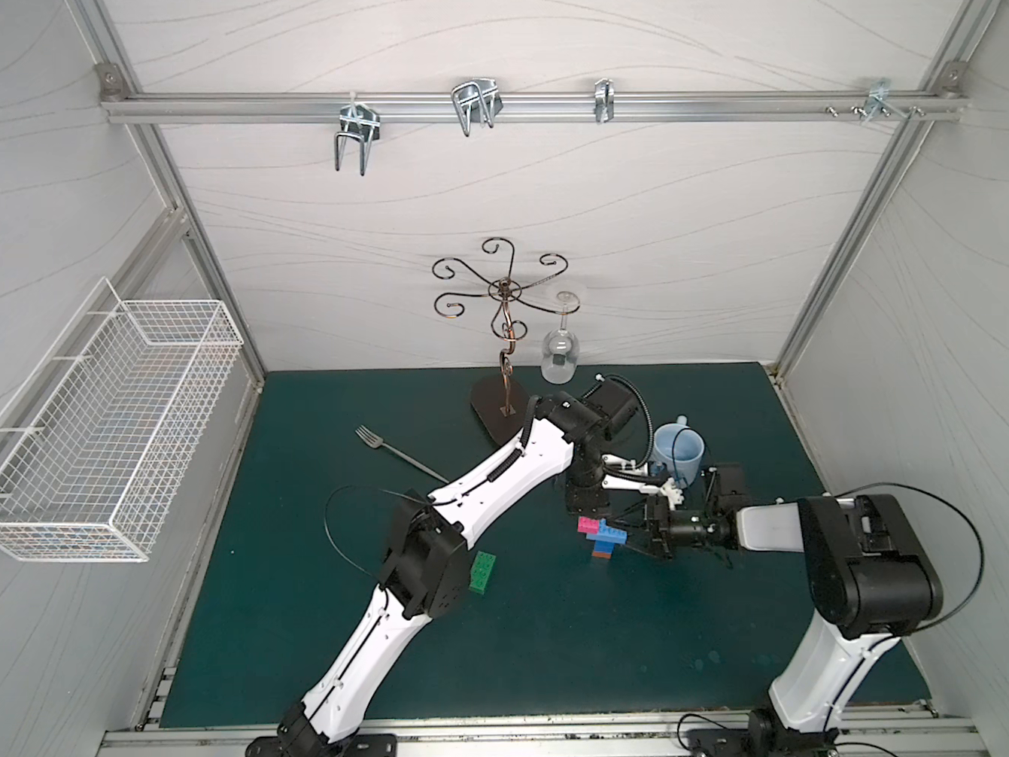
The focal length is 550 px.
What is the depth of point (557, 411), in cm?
67.8
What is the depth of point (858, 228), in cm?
98.6
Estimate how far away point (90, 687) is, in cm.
74.7
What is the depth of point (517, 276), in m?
0.945
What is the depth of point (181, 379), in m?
0.674
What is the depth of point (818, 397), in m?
1.197
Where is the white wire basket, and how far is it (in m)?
(92, 450), 0.699 m
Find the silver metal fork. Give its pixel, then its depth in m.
(369, 437), 1.133 m
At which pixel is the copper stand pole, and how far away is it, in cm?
(505, 293), 91.6 cm
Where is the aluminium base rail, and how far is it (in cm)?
(891, 751), 68.1 cm
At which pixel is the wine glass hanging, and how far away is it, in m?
(560, 354), 1.001 m
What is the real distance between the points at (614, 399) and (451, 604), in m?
0.340
